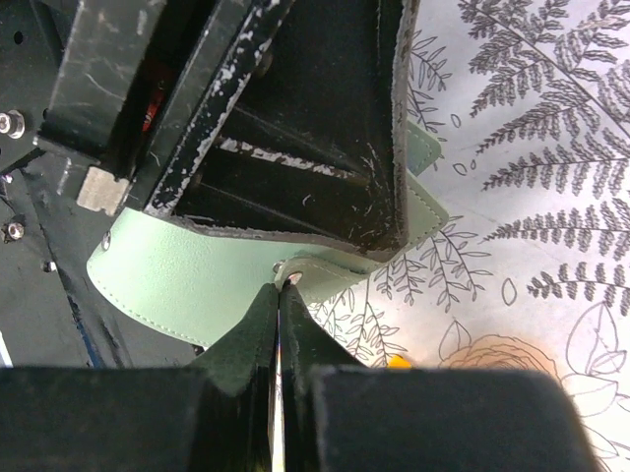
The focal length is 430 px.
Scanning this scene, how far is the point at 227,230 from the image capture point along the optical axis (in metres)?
0.099

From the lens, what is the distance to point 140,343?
202 millimetres

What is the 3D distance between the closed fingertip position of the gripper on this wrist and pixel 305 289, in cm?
1.0

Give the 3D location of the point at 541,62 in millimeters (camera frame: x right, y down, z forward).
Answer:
(73, -56, 144)

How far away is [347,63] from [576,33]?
0.094 metres

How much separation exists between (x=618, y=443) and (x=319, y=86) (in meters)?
0.155

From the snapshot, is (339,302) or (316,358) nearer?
(316,358)

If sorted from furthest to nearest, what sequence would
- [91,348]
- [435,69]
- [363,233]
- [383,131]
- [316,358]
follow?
1. [91,348]
2. [435,69]
3. [363,233]
4. [383,131]
5. [316,358]

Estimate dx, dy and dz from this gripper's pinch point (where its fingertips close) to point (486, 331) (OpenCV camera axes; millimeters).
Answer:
(74, 14, 9)

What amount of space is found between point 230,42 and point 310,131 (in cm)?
3.3

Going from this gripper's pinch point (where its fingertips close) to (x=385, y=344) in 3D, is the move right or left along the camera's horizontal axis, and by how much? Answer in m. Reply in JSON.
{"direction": "right", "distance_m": 0.040}

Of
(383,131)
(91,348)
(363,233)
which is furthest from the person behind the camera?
(91,348)

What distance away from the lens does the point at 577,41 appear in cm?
14.0

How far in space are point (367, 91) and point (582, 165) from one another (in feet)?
0.290

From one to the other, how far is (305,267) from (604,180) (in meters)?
0.099

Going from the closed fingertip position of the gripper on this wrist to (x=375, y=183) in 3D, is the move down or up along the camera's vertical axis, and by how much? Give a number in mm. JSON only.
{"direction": "up", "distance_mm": 34}

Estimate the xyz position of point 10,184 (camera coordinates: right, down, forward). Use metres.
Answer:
(-0.161, -0.027, 0.212)

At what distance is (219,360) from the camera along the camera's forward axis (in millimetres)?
81

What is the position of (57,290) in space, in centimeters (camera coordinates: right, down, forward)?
(-13.3, 2.8, 20.9)

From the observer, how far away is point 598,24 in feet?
0.454

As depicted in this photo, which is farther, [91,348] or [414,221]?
[91,348]

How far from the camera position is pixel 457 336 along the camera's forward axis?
0.526 ft

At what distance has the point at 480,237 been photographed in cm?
15.4

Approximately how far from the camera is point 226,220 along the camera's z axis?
0.327 feet

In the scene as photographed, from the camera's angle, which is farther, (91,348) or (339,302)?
(91,348)

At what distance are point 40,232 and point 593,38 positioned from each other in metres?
0.246

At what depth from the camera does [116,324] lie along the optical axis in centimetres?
20.5
